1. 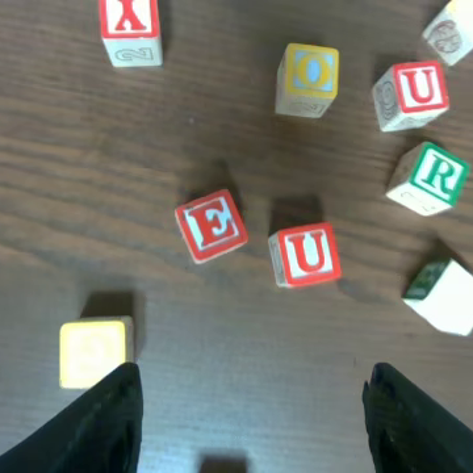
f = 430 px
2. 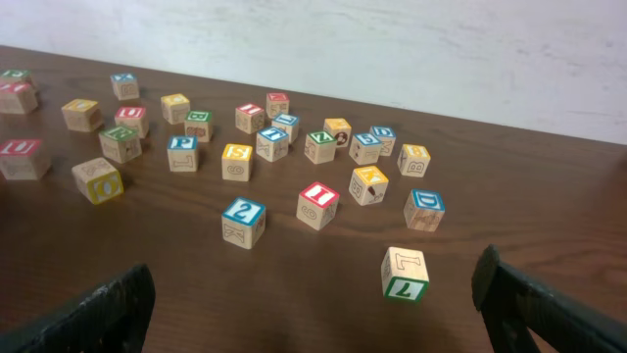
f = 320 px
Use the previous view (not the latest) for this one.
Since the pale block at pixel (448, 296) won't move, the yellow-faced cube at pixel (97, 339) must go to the right in the image to meet it.
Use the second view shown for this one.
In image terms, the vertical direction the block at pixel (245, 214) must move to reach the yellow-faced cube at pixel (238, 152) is up.
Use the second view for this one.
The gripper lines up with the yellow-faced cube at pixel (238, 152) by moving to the left.
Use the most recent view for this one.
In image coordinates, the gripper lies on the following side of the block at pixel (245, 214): right.
